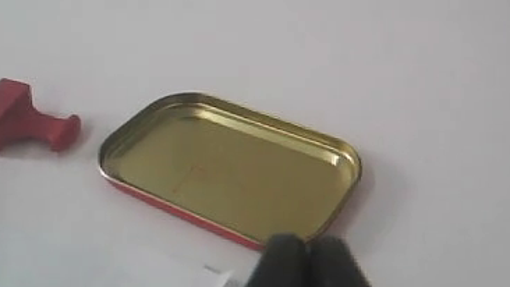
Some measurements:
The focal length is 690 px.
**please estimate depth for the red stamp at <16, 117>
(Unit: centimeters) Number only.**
38.3

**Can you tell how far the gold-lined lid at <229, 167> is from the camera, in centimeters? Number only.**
36.8

